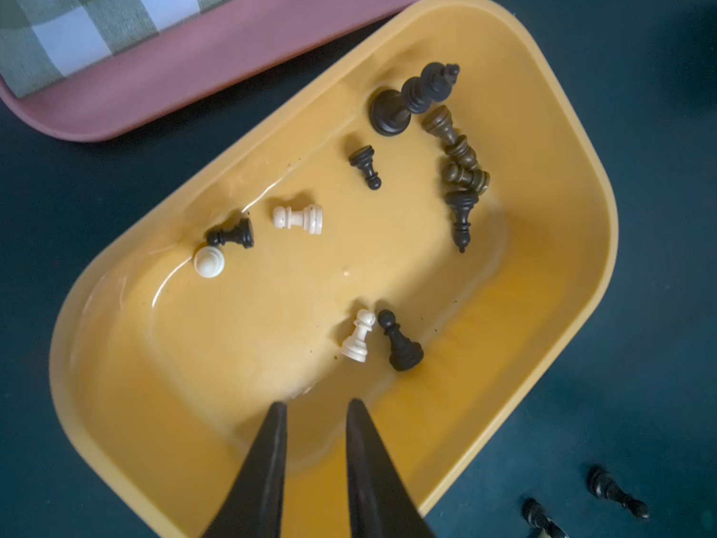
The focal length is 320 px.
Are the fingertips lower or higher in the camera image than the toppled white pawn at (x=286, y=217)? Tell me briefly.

In the camera image, the fingertips appear lower than the toppled white pawn at (x=286, y=217).

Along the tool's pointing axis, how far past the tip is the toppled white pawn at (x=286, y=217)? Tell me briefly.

Around 10.1 cm forward.

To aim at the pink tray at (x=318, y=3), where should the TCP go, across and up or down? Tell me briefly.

Approximately 0.1 cm right and 11.9 cm up.

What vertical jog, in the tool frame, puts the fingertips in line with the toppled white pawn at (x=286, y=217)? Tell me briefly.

About 2.1 cm up.

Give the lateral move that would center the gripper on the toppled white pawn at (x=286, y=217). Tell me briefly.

My estimate is 1.6 cm left.

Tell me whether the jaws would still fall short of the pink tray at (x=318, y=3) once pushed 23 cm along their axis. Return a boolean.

False

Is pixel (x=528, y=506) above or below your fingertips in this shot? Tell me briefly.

Pixel (x=528, y=506) appears below the fingertips in the shot.

